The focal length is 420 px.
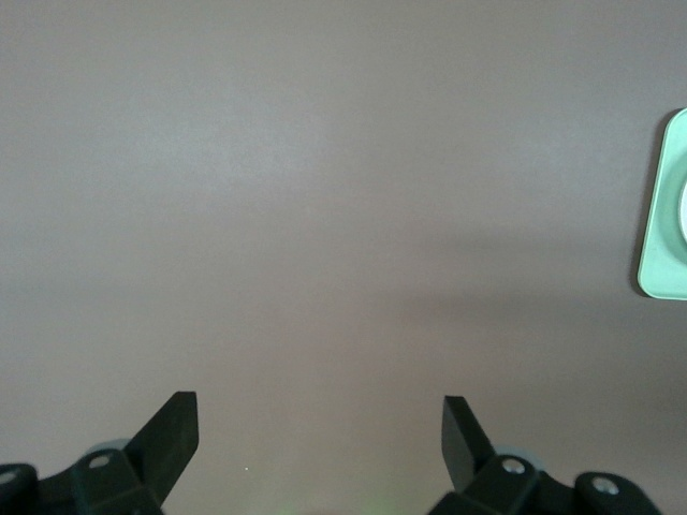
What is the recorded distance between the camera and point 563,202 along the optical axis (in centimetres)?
58.8

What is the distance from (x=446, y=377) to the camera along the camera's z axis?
63.9 centimetres

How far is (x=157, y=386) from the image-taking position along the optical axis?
65.9cm

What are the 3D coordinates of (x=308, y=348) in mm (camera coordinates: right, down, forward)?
(-59, 132, 638)

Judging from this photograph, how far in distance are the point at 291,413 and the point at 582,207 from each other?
534mm

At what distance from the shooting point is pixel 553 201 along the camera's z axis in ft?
1.931

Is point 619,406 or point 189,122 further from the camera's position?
point 619,406

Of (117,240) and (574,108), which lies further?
(117,240)

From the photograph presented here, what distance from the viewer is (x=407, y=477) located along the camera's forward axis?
67.1 cm

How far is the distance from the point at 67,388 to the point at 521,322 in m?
0.722

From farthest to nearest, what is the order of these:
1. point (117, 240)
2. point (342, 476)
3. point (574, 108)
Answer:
point (342, 476), point (117, 240), point (574, 108)

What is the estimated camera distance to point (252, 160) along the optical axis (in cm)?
59.3

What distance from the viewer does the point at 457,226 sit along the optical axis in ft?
1.966

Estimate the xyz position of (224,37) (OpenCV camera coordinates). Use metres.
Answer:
(-0.167, -0.309, 0.566)

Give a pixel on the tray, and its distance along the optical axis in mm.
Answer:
(662,214), 581 mm

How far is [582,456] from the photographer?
653 mm

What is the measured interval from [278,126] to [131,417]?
0.519 metres

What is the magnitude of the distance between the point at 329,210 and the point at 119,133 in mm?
320
